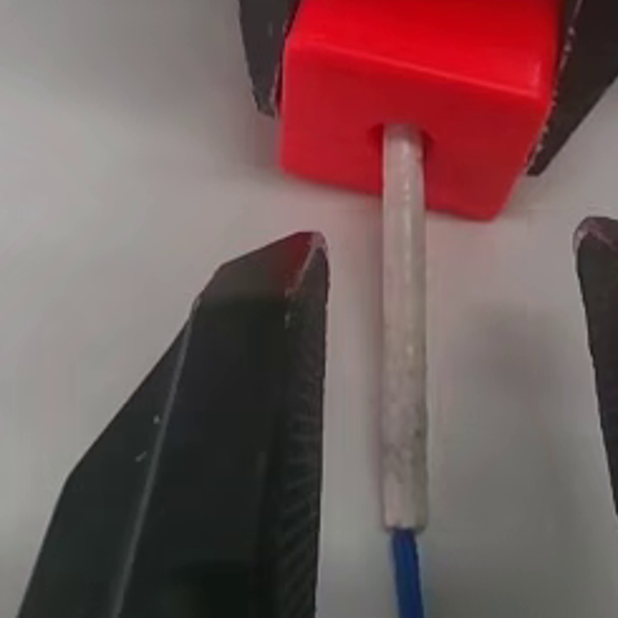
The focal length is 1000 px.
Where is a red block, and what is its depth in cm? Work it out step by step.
Pixel: (430, 11)
Endpoints: (299, 12), (554, 73)
Size in the image = sqrt((554 - 299)**2 + (73 - 12)**2) = 262 px
Physical size ~ 2.8 cm
Depth = focal length * physical size / size in the image = 1000 * 2.8 / 262 = 10.7 cm
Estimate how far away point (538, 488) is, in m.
0.106
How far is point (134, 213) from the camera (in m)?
0.124
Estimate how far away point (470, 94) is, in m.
0.105
